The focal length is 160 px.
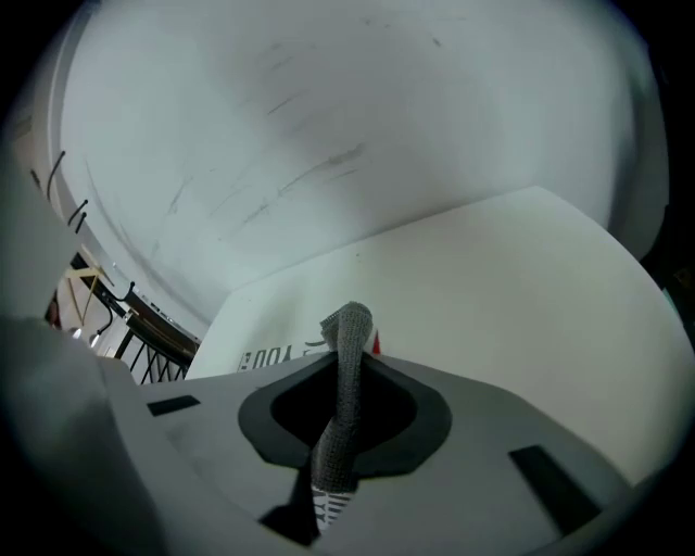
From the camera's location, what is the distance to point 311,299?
0.791ft

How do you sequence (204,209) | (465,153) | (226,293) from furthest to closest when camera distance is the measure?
(226,293), (204,209), (465,153)

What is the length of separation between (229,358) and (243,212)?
0.877 feet

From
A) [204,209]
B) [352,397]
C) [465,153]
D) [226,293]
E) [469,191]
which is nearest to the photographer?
[352,397]

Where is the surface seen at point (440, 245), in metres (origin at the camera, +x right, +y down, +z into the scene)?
(0.117, -0.038, 0.193)

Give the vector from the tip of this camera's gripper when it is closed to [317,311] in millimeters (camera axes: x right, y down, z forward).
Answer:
(-35, -5, 111)

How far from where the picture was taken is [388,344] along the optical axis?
143 millimetres

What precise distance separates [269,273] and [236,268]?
10.1 cm

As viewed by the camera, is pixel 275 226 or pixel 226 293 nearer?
pixel 275 226

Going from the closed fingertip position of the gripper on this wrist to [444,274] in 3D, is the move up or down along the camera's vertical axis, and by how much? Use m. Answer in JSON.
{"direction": "up", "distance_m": 0.054}

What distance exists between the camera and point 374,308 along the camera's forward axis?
17.8cm

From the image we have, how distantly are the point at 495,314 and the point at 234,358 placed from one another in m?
0.35

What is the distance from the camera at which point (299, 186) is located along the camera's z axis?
0.24m

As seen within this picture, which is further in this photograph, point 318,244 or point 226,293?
point 226,293

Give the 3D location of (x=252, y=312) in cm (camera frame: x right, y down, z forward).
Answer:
(-19.3, 7.4, 29.9)

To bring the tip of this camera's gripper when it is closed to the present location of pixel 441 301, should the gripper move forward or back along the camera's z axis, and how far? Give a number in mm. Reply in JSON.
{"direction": "forward", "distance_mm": 39}

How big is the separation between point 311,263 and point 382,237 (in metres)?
0.14

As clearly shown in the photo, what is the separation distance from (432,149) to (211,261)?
0.54m

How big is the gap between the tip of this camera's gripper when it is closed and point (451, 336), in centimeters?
9.4

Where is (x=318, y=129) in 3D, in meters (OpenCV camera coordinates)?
(-0.041, -0.200, 0.181)

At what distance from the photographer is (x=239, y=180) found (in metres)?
0.23

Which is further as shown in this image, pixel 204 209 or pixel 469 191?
pixel 204 209

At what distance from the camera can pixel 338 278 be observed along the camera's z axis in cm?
24.5

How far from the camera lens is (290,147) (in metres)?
0.20

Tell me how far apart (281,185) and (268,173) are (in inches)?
1.14

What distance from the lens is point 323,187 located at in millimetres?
236

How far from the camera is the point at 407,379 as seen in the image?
0.07 m
